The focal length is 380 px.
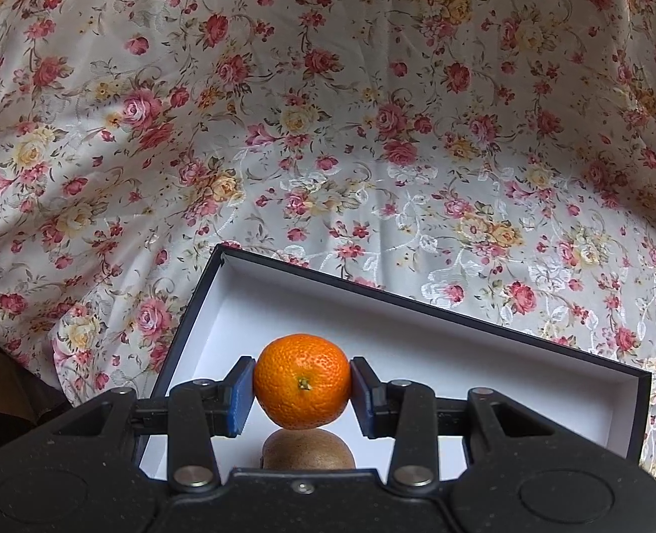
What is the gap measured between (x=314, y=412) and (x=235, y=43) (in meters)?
0.264

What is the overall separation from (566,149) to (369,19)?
0.227 m

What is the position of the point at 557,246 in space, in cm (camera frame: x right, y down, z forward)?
(20.0, -1.8, 28.2)

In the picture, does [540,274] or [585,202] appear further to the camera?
[585,202]

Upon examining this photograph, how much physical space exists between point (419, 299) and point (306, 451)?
133 millimetres

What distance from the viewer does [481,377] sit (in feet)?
0.759

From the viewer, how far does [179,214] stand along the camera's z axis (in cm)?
29.2

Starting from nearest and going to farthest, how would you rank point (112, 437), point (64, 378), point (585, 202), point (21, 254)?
point (112, 437) → point (21, 254) → point (64, 378) → point (585, 202)

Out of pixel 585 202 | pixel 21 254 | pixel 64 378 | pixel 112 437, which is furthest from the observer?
pixel 585 202

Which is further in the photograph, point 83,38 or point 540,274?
point 540,274

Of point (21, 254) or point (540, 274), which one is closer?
point (21, 254)

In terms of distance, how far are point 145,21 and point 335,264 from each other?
0.217m

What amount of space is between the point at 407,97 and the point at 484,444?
0.289 meters

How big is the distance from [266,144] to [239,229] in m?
0.080

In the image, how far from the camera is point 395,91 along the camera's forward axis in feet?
0.958

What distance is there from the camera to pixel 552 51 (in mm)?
253

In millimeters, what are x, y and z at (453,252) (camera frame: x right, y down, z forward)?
(95, -11, 274)

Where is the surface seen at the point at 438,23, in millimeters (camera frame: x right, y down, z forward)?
(92, -197, 249)

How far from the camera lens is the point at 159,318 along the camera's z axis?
25.4 centimetres

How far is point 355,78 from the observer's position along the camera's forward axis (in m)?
0.285

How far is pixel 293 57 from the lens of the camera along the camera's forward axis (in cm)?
27.2

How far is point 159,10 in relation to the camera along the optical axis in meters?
0.177

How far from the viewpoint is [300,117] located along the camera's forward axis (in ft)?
0.997
